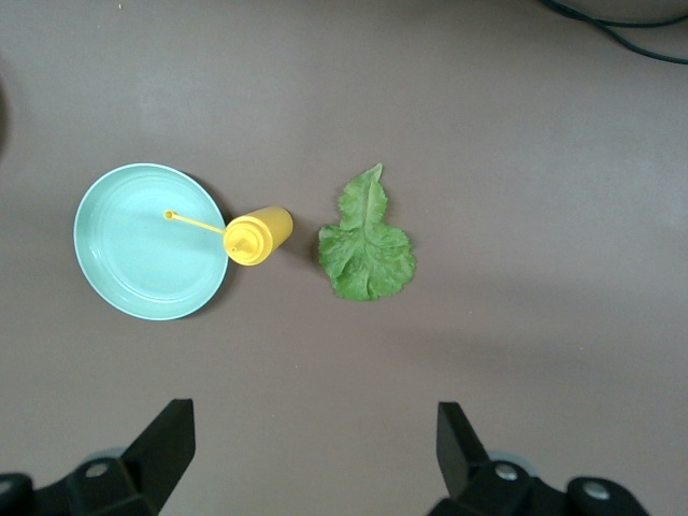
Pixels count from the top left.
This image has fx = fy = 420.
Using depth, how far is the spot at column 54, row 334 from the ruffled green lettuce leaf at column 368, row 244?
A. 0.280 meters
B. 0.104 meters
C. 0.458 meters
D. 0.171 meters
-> C
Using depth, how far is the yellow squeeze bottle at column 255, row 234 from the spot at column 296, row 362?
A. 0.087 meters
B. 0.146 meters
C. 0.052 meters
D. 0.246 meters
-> D
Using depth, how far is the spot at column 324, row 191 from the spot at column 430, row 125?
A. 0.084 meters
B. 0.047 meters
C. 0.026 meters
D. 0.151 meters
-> D
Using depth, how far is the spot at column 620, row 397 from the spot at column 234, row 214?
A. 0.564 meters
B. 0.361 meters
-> A
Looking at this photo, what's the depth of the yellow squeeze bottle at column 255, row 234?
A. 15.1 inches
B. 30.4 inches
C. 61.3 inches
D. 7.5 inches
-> A
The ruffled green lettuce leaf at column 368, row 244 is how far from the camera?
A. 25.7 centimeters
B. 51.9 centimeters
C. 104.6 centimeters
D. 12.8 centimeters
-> B
